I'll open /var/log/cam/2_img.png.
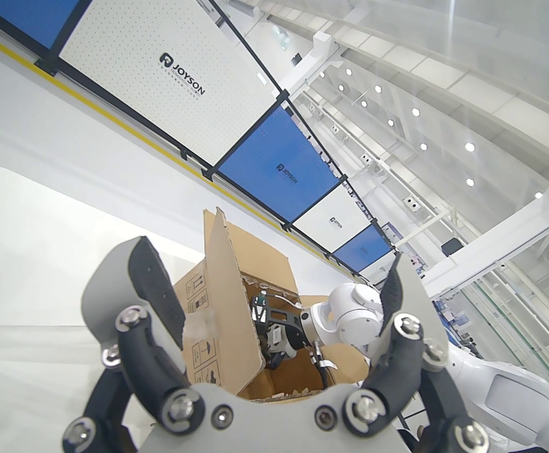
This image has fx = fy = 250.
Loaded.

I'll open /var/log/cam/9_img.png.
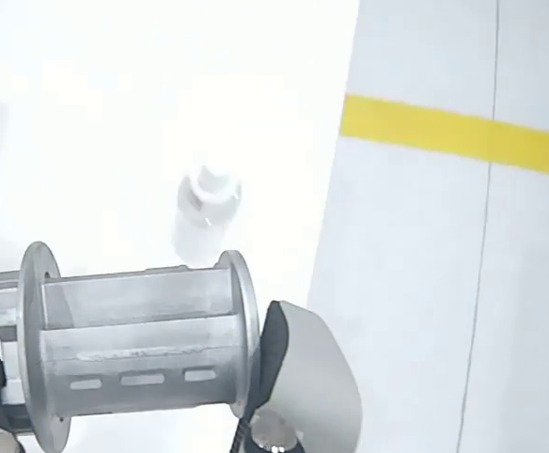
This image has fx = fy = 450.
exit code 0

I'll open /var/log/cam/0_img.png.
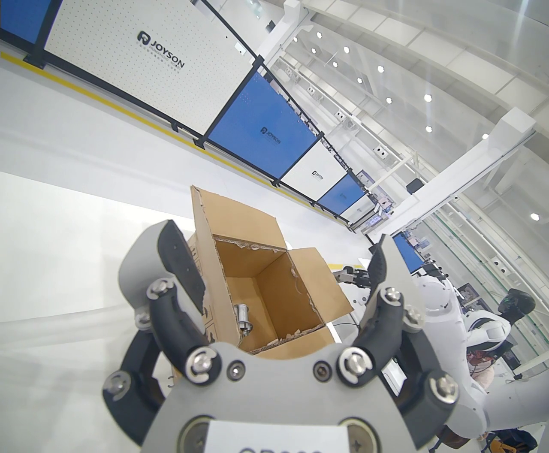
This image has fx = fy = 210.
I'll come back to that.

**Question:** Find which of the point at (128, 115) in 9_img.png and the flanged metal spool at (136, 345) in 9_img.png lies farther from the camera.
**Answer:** the point at (128, 115) in 9_img.png

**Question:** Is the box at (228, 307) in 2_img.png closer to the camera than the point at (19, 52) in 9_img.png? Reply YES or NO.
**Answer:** YES

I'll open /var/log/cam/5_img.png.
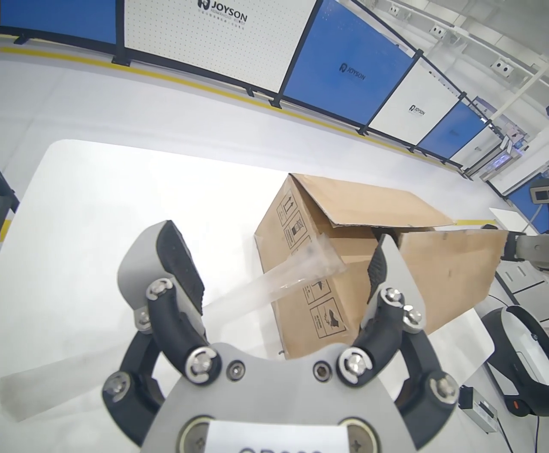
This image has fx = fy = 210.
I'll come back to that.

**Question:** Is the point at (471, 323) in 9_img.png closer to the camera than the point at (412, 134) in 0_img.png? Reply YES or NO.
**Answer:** YES

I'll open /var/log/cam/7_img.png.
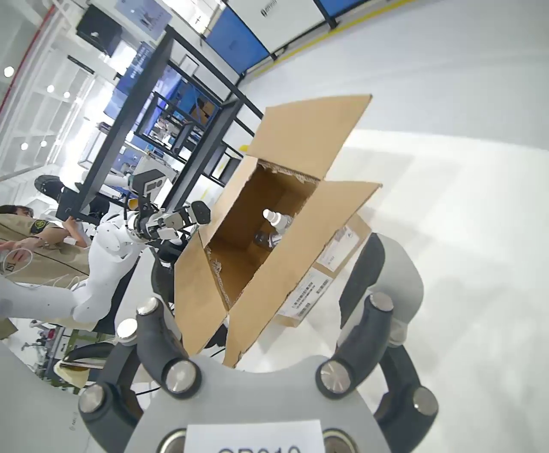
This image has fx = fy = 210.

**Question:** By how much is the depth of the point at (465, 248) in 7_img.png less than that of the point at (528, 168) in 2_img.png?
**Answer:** 4.23 m

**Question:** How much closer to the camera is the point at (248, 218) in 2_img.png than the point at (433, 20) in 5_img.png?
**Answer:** 0.66 m

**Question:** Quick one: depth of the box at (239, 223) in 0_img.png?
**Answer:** roughly 0.51 m

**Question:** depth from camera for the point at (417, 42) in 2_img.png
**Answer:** roughly 5.09 m

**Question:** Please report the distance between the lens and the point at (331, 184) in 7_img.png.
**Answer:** roughly 0.25 m

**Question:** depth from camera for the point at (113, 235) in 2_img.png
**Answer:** roughly 0.51 m

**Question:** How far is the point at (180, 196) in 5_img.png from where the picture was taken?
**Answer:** roughly 0.39 m

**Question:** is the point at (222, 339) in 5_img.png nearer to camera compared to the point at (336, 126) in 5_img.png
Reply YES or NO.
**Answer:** YES

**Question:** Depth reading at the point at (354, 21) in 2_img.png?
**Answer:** roughly 5.94 m

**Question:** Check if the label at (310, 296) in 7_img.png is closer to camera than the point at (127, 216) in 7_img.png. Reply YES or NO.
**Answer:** YES

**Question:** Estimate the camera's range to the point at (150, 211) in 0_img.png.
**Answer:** roughly 0.55 m

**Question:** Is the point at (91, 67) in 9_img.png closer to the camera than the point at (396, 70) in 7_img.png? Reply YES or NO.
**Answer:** YES

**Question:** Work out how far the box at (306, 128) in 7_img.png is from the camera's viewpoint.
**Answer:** roughly 0.34 m

